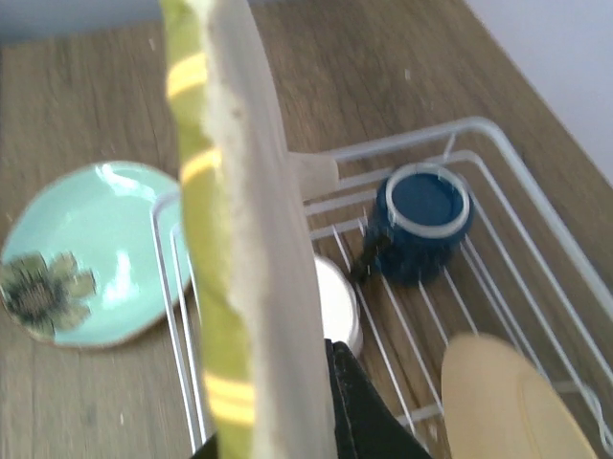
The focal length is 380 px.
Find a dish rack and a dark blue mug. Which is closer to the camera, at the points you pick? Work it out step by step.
Dish rack: pixel (492, 282), depth ≈ 38.9 cm
Dark blue mug: pixel (420, 217), depth ≈ 30.7 cm
Compare the depths: 30.7 < 38.9
Closer: dark blue mug
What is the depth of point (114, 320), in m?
0.350
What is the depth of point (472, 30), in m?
0.573
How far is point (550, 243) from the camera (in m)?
0.413
